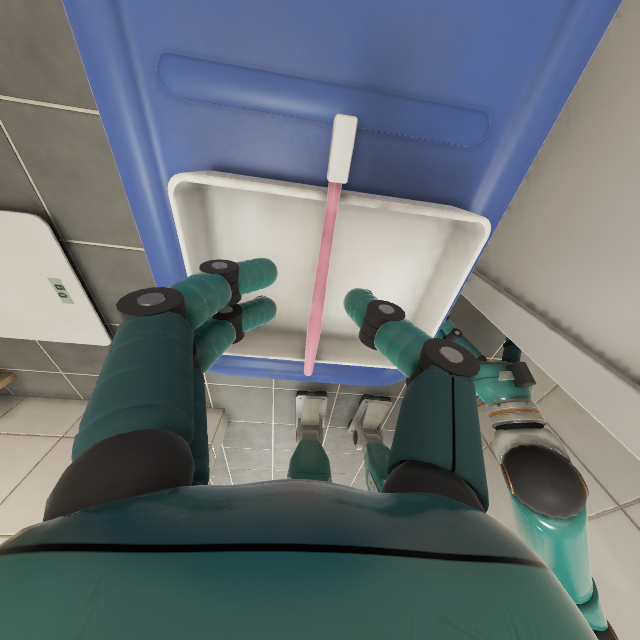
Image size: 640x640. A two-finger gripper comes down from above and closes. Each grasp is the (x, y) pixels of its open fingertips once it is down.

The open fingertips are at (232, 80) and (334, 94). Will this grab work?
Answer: No

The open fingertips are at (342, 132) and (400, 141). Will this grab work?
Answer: No

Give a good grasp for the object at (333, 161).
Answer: [[308, 149], [365, 159]]

